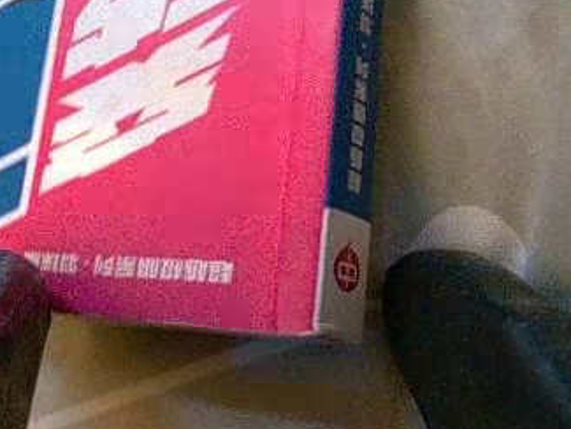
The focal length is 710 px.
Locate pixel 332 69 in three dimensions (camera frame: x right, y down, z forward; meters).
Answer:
(0.006, -0.018, 0.091)

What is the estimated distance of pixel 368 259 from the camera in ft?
0.310

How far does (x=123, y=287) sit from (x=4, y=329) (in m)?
0.025

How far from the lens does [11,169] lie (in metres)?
0.114

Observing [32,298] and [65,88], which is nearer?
[32,298]

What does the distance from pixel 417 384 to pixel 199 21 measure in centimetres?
6.0

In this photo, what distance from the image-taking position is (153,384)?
109 millimetres

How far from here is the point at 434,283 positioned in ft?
0.307

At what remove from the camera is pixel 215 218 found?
0.094m

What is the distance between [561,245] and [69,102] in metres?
0.075

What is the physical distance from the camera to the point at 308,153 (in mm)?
90

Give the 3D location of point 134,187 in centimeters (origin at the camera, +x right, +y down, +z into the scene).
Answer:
(-2.2, -0.4, 10.0)

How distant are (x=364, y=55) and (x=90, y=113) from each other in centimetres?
4.4

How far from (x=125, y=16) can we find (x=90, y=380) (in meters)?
0.059

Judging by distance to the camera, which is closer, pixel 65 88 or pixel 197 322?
pixel 197 322

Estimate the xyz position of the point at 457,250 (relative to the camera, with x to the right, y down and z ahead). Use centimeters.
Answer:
(2.2, 0.5, 9.6)

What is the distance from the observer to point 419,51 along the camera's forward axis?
0.101 metres

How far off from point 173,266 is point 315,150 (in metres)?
0.025

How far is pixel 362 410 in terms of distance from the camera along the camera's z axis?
0.097 meters

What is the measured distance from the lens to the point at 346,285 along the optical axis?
9.0 cm
